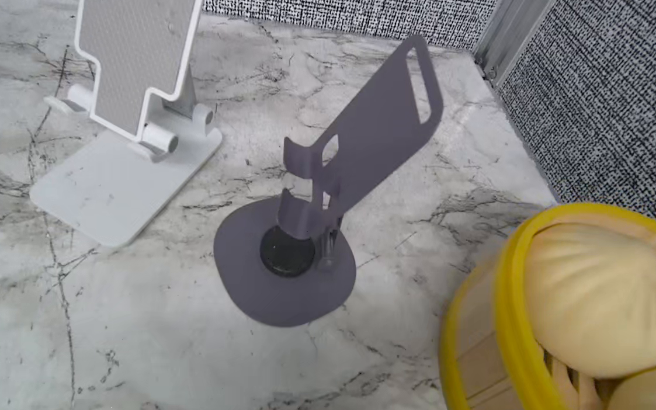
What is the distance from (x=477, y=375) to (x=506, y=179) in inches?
7.46

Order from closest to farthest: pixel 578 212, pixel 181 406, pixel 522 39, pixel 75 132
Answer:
pixel 181 406 < pixel 578 212 < pixel 75 132 < pixel 522 39

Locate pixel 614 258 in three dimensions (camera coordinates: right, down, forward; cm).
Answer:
(13.3, 2.4, 19.3)

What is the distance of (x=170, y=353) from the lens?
0.18 meters

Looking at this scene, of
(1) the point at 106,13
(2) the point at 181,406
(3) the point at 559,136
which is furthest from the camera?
(3) the point at 559,136

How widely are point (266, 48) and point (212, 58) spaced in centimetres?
5.3

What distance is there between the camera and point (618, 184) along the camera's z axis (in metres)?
0.36

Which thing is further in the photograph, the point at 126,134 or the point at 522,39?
the point at 522,39

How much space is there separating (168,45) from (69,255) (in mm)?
115

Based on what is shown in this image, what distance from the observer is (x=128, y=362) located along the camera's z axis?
0.578ft

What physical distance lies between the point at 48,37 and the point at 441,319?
352mm

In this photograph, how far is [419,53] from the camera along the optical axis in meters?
0.16

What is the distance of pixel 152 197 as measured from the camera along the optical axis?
22.7 centimetres

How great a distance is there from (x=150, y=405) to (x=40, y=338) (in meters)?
0.06

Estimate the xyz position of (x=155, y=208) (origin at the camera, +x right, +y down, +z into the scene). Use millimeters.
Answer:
(-101, 2, 223)

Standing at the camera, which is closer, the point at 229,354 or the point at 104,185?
the point at 229,354

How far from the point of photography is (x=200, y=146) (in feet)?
0.86

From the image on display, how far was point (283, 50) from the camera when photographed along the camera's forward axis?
1.209 feet

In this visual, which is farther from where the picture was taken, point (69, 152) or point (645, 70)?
point (645, 70)

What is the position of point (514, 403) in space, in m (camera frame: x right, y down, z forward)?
(0.075, 0.076, 0.162)

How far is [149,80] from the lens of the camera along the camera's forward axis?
196mm

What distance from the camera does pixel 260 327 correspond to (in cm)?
20.3

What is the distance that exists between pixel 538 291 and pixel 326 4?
1.167ft
